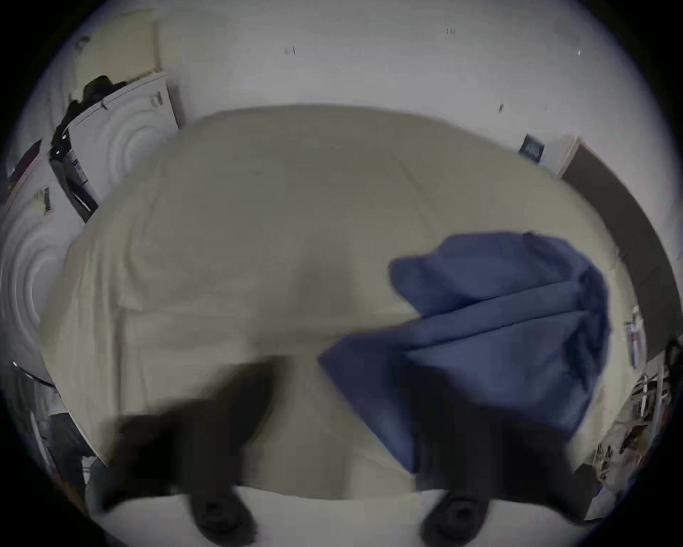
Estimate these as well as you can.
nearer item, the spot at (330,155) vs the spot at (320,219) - The spot at (320,219)
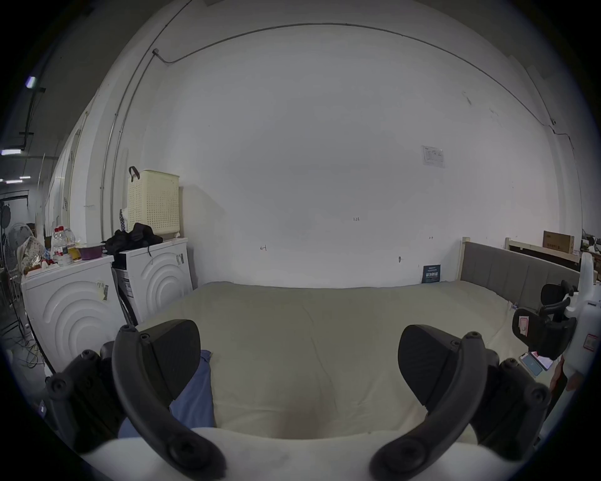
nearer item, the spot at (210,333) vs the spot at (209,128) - The spot at (210,333)
